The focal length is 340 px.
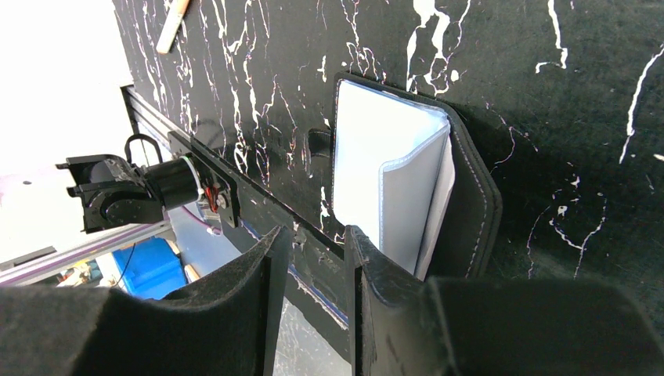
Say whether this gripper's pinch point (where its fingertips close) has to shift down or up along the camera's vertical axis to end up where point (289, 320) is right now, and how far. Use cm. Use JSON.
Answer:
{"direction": "down", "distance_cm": 13.9}

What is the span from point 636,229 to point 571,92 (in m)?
0.055

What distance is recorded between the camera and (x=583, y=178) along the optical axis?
129 millimetres

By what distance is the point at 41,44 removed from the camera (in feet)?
1.755

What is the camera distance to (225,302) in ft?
0.219

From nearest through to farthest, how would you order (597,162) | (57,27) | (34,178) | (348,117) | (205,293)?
(205,293)
(597,162)
(348,117)
(34,178)
(57,27)

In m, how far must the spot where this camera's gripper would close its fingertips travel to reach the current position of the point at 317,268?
0.173

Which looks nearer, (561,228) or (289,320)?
(561,228)

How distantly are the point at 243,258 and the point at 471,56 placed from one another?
0.125m

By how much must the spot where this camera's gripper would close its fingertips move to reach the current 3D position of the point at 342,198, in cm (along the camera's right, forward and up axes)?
(1.4, 7.3, 1.3)

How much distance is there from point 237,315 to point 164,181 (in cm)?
39.9

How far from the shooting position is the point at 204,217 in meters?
0.528

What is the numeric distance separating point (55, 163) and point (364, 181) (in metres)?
0.358

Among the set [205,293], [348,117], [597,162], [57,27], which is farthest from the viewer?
[57,27]

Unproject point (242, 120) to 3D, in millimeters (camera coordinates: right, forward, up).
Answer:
(-87, 326, 68)

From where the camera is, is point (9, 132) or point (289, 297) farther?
point (9, 132)

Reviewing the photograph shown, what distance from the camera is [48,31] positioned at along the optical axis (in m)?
0.533

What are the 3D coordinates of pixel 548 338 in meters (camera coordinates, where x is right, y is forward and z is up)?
(0.020, 0.031, -0.013)

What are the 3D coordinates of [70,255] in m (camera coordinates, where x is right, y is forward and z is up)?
(-0.519, 0.664, -0.127)

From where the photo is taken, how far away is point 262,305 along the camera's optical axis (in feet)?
0.320

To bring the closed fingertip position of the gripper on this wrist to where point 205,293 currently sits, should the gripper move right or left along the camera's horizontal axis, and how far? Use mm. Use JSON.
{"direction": "left", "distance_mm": 20}

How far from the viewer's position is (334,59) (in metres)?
0.207

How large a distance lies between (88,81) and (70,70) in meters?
0.029

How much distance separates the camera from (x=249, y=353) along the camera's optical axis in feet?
0.272

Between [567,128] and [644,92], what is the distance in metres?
0.024

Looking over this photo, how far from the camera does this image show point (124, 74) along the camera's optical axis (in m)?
0.617
